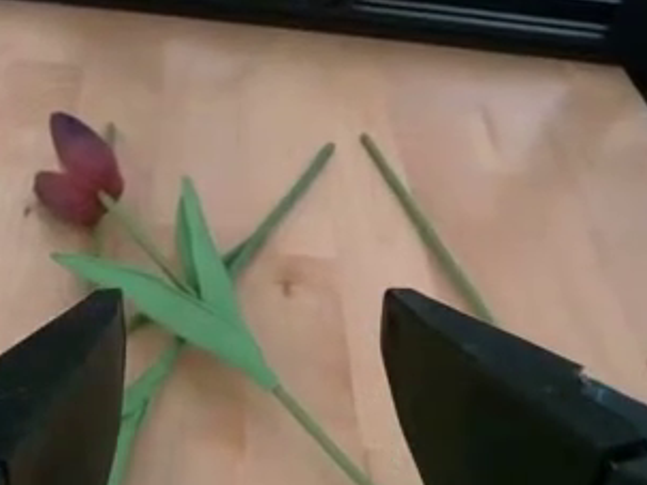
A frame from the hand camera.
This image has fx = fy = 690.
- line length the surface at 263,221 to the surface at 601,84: 29 cm
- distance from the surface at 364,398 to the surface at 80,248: 15 cm
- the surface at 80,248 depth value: 32 cm
